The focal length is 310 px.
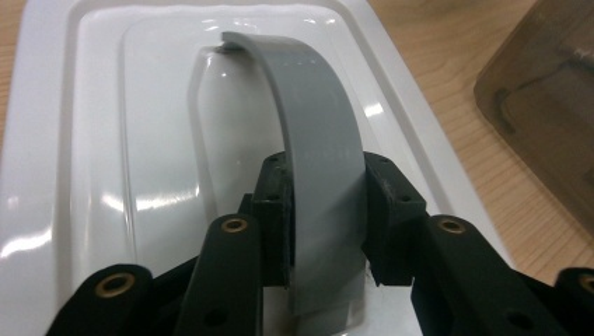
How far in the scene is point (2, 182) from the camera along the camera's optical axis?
0.378 feet

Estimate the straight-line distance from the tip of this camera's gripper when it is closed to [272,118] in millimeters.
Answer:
48

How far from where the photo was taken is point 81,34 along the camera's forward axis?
0.154m

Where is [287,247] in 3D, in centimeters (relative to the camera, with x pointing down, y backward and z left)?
(2.1, -7.9, 0.2)

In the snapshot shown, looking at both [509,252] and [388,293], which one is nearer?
[388,293]

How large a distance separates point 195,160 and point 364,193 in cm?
7.9

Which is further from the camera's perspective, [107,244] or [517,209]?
[517,209]

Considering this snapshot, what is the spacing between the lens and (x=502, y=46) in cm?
20.4

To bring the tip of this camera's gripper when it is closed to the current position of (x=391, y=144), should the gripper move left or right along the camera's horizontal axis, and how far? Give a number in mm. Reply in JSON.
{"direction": "right", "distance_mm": 38}

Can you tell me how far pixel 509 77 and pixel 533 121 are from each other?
1.28 inches

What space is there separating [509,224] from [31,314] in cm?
19.3

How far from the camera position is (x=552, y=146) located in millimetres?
170

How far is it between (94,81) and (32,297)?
0.094 meters

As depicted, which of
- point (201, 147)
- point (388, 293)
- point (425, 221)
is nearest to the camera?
point (425, 221)

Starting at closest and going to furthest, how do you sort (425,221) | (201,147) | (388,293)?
(425,221) → (388,293) → (201,147)

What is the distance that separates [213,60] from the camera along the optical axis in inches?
6.27

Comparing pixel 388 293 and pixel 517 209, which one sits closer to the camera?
pixel 388 293

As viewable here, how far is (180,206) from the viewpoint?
12.2 centimetres

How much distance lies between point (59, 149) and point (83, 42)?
0.062m

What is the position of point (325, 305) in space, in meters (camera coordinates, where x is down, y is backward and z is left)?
(0.039, -0.086, -0.008)

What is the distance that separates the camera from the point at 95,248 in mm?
110

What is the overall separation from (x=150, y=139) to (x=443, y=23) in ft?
0.657

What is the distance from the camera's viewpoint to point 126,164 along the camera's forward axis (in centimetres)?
12.6

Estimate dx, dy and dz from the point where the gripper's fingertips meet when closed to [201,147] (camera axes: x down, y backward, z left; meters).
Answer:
(-0.017, -0.022, 0.052)

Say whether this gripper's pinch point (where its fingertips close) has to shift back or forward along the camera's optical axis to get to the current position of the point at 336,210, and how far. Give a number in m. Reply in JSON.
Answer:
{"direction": "back", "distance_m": 0.030}

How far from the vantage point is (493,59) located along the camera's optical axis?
195 millimetres

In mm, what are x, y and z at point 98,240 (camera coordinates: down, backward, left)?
(27, -112, 73)
